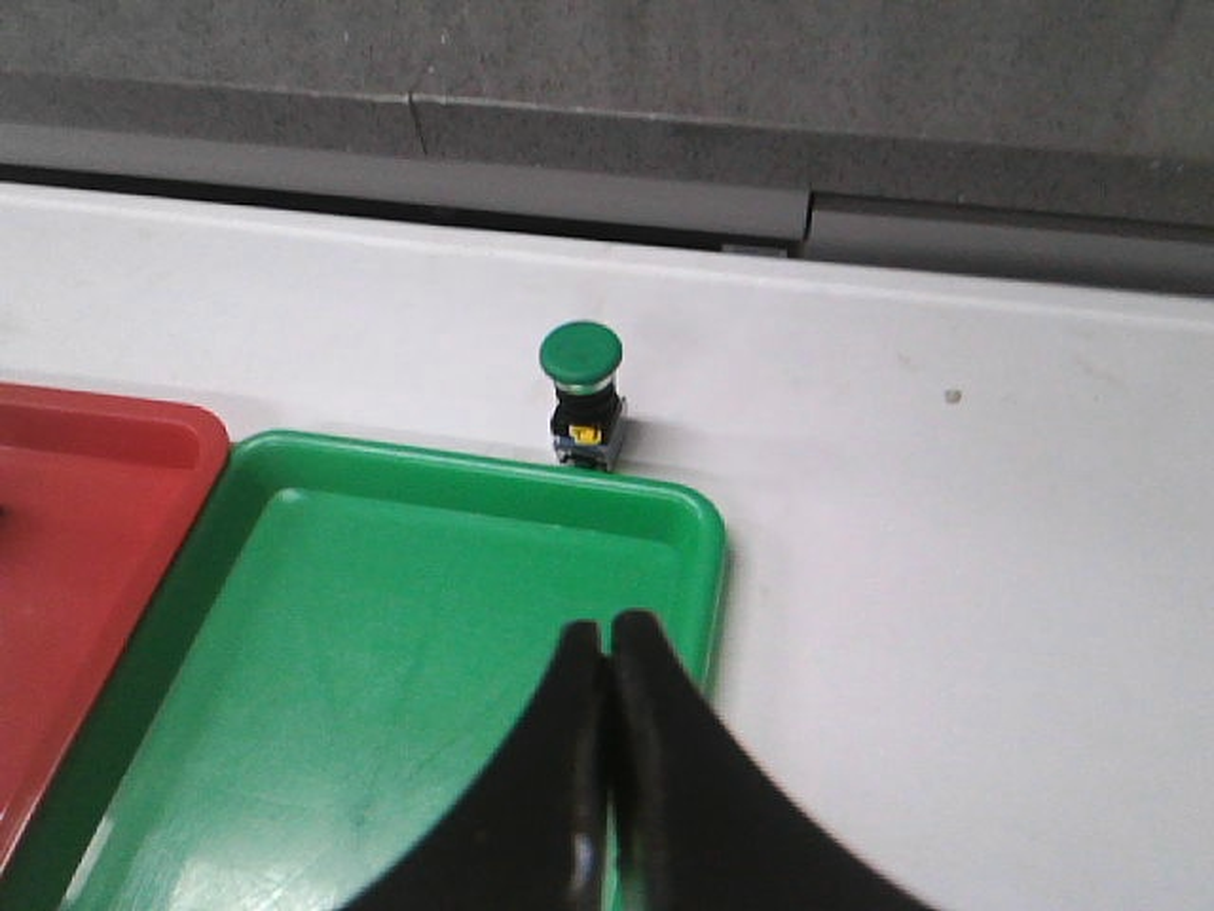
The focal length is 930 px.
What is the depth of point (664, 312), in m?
0.539
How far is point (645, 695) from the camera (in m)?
0.092
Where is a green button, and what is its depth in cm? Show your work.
Position in the image: (579, 352)
Opposite edges: (541, 353), (621, 353)
Size in pixels = 621 - 541 = 80 px
True size: about 3.6 cm
Distance from the camera = focal length * true size / size in pixels = 930 * 3.6 / 80 = 41.9 cm
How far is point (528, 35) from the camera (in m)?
0.547
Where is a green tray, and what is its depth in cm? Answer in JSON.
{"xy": [376, 596], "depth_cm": 43.6}
